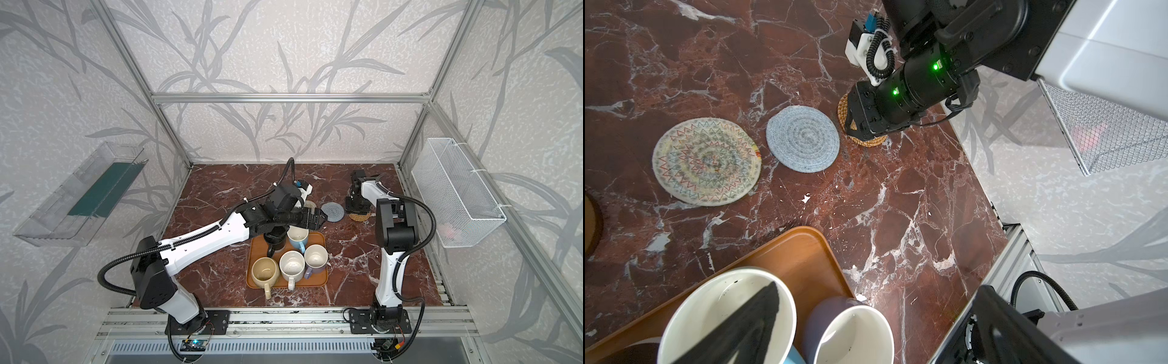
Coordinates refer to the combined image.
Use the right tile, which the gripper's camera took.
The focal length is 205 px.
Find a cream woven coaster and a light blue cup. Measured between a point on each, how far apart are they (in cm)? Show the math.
Cream woven coaster: at (707, 161), depth ≈ 25.0 cm
Light blue cup: at (711, 314), depth ≈ 21.0 cm
Difference in the image plane ≈ 15.5 cm
Depth difference = 25.0 - 21.0 = 4.0 cm
Distance = sqrt(difference in the image plane^2 + depth difference^2) = sqrt(15.5^2 + 4.0^2) = 16.0 cm
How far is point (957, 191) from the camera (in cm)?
47.2
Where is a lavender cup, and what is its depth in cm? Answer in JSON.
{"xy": [852, 334], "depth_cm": 27.9}
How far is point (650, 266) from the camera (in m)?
0.210
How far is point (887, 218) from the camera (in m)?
0.363
